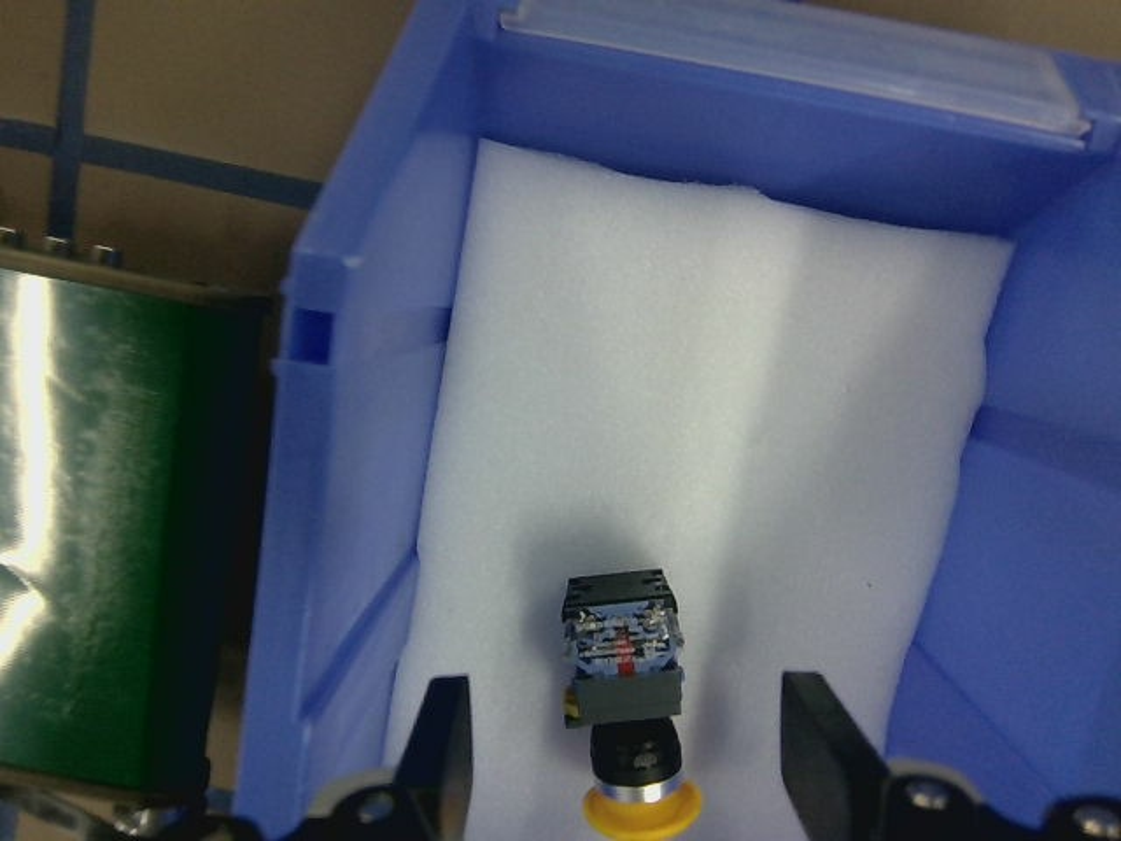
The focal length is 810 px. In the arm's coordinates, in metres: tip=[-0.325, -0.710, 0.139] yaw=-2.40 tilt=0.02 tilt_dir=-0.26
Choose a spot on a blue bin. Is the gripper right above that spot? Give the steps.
Blue bin: pixel (1002, 149)
Spot straight below the gripper: (607, 571)
Gap right in the image ≈ 0.110 m
Gap up in the image ≈ 0.124 m
Image right, in the arm's axes = (cos(yaw), sin(yaw)) = (cos(-2.40), sin(-2.40)) = (-0.737, -0.675)
Image up, in the arm's axes = (-sin(yaw), cos(yaw)) = (0.675, -0.737)
Move = gap right × image right + gap up × image up = 0.110 × (-0.737, -0.675) + 0.124 × (0.675, -0.737) = (0.003, -0.166) m
Goal = tip + move = (-0.325, -0.710) + (0.003, -0.166) = (-0.322, -0.876) m
Length of the move = √(0.003² + (-0.166)²) = 0.166 m
Lined up (within 0.02 m)? 0.166 ≥ 0.02, so no
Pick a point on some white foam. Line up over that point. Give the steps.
White foam: pixel (713, 386)
Spot straight below the gripper: (607, 571)
Gap right in the image ≈ 0.037 m
Gap up in the image ≈ 0.060 m
Image right, in the arm's axes = (cos(yaw), sin(yaw)) = (cos(-2.40), sin(-2.40)) = (-0.737, -0.675)
Image up, in the arm's axes = (-sin(yaw), cos(yaw)) = (0.675, -0.737)
Move = gap right × image right + gap up × image up = 0.037 × (-0.737, -0.675) + 0.060 × (0.675, -0.737) = (0.013, -0.069) m
Goal = tip + move = (-0.325, -0.710) + (0.013, -0.069) = (-0.312, -0.779) m
Length of the move = √(0.013² + (-0.069)²) = 0.070 m
Already lined up (within 0.02 m)? 0.070 ≥ 0.02, so no
